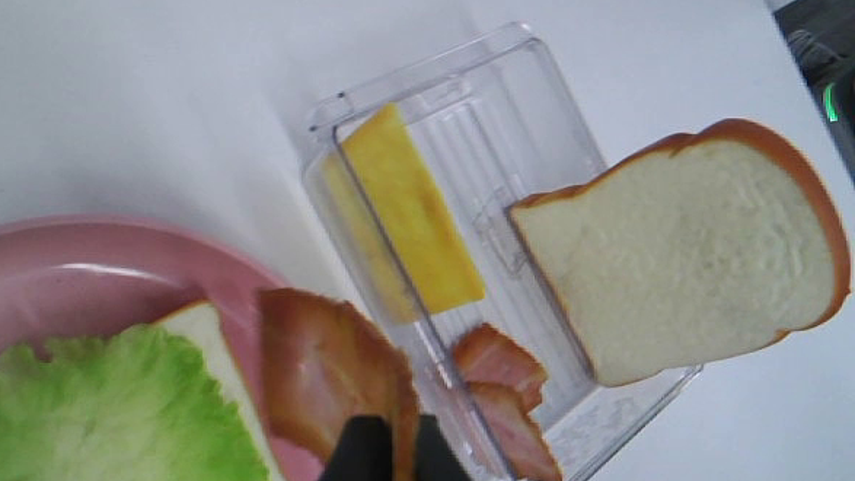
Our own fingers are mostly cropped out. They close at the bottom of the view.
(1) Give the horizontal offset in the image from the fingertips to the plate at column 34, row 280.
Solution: Just about 12.7 cm to the left.
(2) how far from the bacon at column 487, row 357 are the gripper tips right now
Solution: It measures 24.0 cm.
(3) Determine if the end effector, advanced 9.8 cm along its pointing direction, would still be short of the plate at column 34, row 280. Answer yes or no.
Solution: yes
